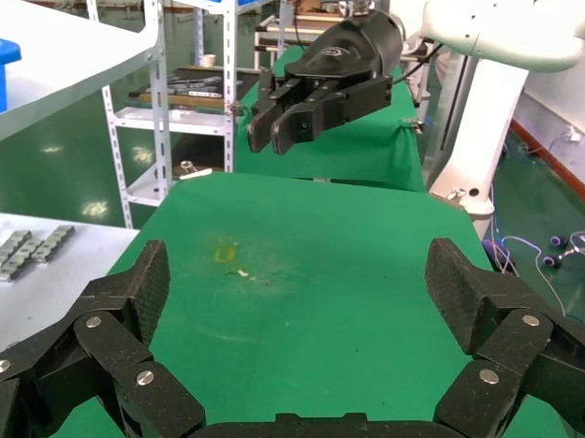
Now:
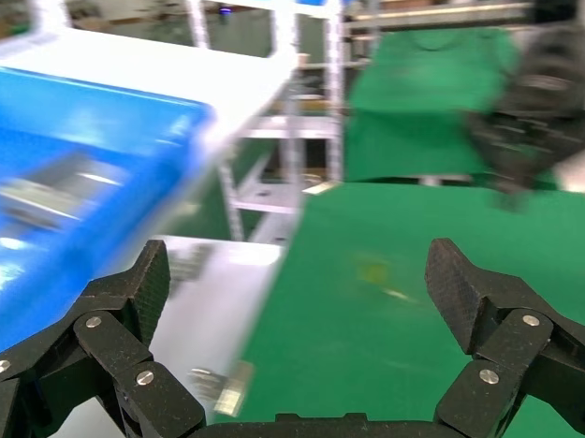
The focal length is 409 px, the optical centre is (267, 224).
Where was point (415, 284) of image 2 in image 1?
[262, 265]
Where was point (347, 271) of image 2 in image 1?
[200, 252]
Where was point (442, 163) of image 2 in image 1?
[331, 168]
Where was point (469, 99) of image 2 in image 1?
hidden
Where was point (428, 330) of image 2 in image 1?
[265, 306]
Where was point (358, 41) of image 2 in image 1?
[267, 52]
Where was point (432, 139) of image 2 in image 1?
[317, 143]
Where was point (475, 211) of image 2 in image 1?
[333, 203]
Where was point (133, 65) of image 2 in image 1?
out of view
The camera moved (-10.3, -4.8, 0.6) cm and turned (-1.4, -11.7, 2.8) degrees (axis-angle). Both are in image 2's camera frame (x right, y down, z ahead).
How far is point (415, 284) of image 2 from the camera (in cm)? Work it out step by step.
Same point in image 1: (262, 265)
Lens distortion: small
Without the rotation = (262, 265) rotated by (1.4, 11.7, -2.8) degrees = (348, 254)
Disparity in x = 348 - 415 = -67 px
Pixels from centre = 348 - 267 = 81 px
Depth = (focal length * move right - pixels from centre * move ahead) / disparity = (409 * (-10.3) - 81 * 0.6) / (-67) = (-4212.7 - 48.6) / (-67) = -4261.3 / (-67) = 63.6 cm
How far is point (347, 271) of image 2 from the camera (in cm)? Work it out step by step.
Same point in image 1: (200, 252)
Lens distortion: small
Without the rotation = (200, 252) rotated by (1.4, 11.7, -2.8) degrees = (285, 243)
Disparity in x = 285 - 347 = -62 px
Pixels from centre = 285 - 267 = 18 px
Depth = (focal length * move right - pixels from centre * move ahead) / disparity = (409 * (-10.3) - 18 * 0.6) / (-62) = (-4212.7 - 10.8) / (-62) = -4223.5 / (-62) = 68.1 cm
